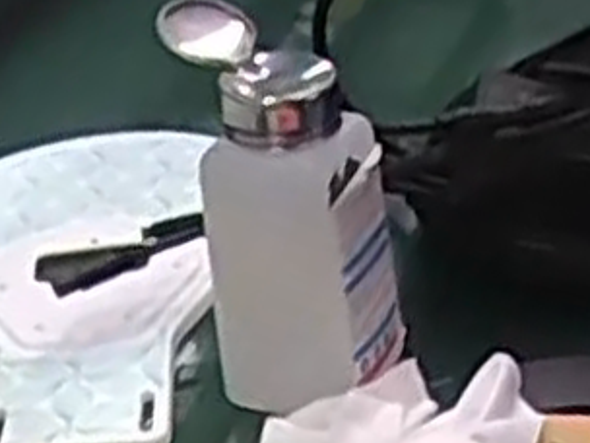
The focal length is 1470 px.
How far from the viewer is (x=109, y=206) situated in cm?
70.3

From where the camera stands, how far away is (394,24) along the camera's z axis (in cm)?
165.2

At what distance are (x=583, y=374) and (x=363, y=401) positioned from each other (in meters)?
0.084

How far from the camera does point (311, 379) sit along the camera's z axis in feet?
1.728

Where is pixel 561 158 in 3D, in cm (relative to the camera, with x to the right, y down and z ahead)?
(10.4, -2.5, 57.2)

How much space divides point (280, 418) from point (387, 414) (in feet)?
0.125

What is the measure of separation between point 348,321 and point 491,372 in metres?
0.060

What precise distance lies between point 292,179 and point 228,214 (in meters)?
0.026

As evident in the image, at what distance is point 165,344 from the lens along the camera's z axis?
587 millimetres

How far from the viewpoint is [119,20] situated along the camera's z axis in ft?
5.799

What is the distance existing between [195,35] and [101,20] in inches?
51.16

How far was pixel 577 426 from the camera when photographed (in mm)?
523

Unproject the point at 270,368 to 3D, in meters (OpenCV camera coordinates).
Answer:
(-0.009, 0.053, 0.531)

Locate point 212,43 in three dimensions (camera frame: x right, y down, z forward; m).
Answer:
(-0.027, -0.060, 0.506)

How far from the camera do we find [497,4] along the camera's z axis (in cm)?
151.9

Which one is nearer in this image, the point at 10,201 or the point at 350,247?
the point at 350,247

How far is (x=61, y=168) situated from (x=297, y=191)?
0.895 ft

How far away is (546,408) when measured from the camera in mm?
533

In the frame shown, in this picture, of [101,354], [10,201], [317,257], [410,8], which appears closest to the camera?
[317,257]

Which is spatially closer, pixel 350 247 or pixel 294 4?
pixel 350 247

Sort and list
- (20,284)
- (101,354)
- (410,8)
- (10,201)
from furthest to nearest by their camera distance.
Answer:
1. (410,8)
2. (10,201)
3. (20,284)
4. (101,354)

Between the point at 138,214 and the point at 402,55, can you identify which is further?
the point at 402,55

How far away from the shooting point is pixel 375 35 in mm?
1692
